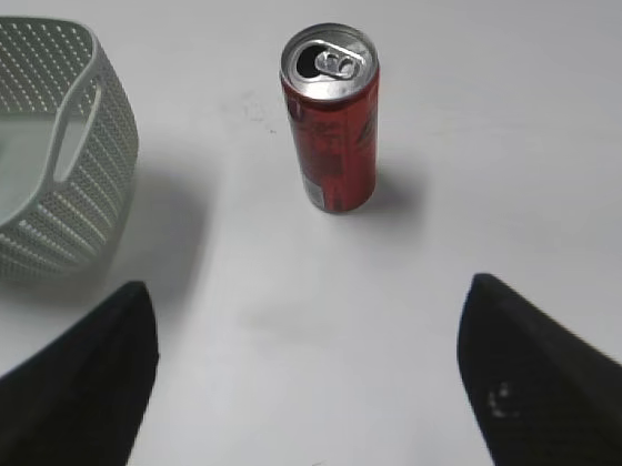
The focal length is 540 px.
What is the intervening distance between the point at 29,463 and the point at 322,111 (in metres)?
0.236

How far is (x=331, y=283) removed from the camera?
37.8cm

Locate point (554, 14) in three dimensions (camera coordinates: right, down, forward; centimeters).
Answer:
(20.3, -18.2, 44.9)

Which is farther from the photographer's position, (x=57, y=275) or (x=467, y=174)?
(x=467, y=174)

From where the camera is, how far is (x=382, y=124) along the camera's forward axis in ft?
1.392

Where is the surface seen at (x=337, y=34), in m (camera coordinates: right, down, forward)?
(0.014, -0.106, 0.287)

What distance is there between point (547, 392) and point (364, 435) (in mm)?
273

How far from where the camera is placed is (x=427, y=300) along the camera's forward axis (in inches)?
14.44

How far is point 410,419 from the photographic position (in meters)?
0.341

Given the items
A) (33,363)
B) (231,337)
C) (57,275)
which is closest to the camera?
(33,363)

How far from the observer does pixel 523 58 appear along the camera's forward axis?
43.5 centimetres

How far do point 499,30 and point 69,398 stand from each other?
1.503ft

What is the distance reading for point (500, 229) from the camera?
380mm

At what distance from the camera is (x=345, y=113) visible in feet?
0.933

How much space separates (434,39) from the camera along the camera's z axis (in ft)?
1.483

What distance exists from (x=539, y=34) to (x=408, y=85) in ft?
0.385

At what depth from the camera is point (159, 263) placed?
0.398 m

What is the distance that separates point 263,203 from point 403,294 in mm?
123

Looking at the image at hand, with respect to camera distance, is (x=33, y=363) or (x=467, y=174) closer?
(x=33, y=363)

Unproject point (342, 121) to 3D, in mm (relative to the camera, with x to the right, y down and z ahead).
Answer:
(17, -60, 290)

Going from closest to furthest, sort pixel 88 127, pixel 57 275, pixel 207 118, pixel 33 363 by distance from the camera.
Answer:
pixel 33 363 → pixel 88 127 → pixel 57 275 → pixel 207 118

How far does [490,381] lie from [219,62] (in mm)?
416

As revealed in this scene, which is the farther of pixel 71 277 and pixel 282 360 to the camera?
pixel 71 277
